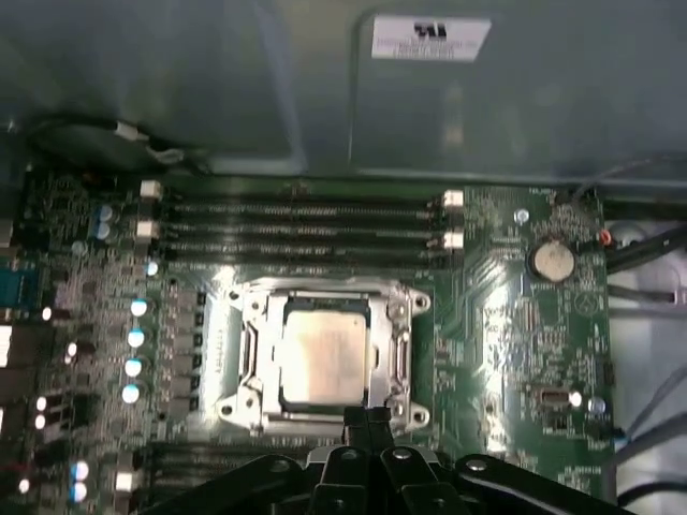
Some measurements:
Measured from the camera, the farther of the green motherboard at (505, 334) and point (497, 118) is the green motherboard at (505, 334).
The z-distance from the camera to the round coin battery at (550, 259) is 212 millimetres.
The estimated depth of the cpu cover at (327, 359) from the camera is 203 millimetres.
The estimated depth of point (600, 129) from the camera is 162 millimetres.
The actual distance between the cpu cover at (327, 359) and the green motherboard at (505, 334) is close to 90 millimetres.
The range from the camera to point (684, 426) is 163 millimetres.
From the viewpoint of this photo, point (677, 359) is 225 millimetres away.
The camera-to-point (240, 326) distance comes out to 211 millimetres.
